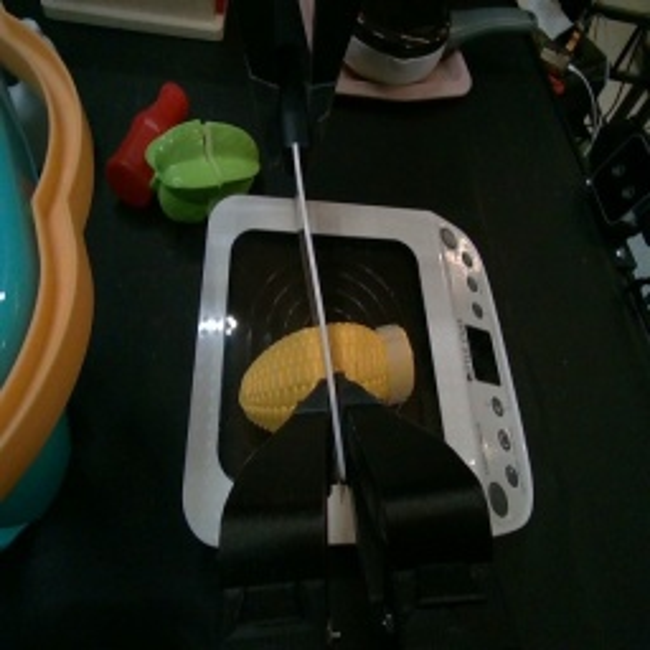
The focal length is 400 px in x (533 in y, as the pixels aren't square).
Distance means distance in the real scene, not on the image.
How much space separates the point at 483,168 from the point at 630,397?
0.475 feet

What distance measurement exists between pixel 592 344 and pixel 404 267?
124 millimetres

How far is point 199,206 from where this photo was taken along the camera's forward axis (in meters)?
0.219

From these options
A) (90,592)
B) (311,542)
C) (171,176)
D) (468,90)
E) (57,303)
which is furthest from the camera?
(468,90)

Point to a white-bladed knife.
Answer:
(311, 267)

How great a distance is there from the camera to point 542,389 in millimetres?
223

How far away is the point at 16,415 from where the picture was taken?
0.081 m

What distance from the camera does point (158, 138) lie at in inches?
8.45

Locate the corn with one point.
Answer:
[293, 371]

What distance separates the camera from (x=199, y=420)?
0.175 metres

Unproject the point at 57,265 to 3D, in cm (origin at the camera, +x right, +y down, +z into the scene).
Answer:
(-6.6, -1.2, 9.6)

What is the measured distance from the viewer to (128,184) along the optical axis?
0.215 metres

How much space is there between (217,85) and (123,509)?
0.217m

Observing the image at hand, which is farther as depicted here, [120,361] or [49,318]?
[120,361]

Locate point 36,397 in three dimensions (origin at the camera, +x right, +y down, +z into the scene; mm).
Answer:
(-61, 11, 83)

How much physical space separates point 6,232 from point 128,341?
4.32 inches

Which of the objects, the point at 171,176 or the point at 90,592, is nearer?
the point at 90,592

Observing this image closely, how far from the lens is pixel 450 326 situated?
8.18 inches

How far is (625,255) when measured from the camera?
0.270 meters

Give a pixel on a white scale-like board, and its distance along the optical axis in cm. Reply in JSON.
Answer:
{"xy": [453, 305], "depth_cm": 21.5}
